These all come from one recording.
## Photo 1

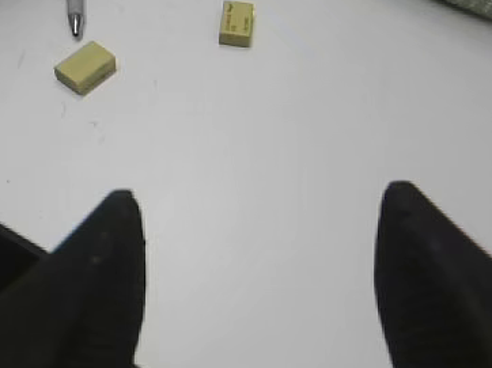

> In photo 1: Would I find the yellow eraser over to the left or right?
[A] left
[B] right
[A]
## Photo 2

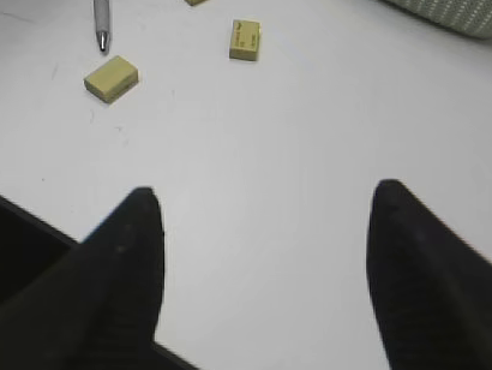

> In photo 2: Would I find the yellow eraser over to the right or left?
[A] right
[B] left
[B]
